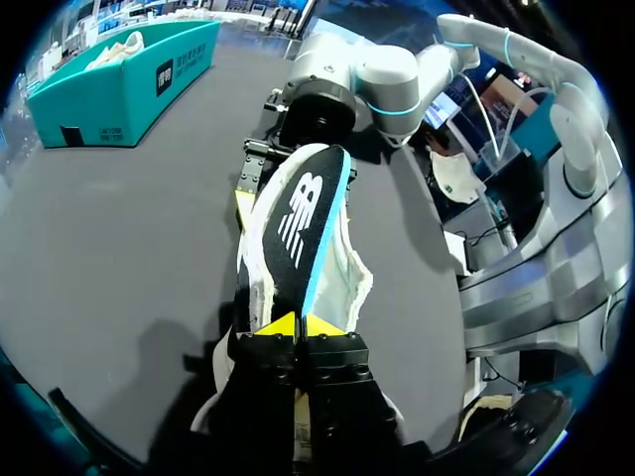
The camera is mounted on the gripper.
Q1. Does the camera see the surface at (253, 223) from a shorter distance than the surface at (374, 348)?
A1. yes

Q2. Does the camera see the surface at (143, 143) from a shorter distance than the surface at (181, 276)?
A2. no

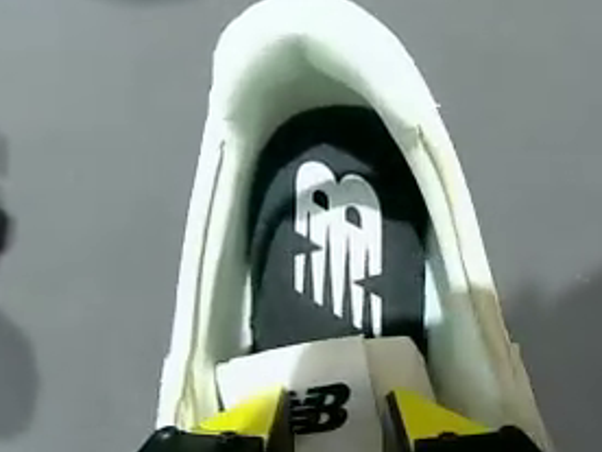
Q3. Does the camera see the surface at (77, 77) from a shorter distance than the black insole at (332, 236)?
A3. no

Q4. Does the camera see the surface at (306, 295) from a shorter distance than the surface at (190, 5)?
A4. yes

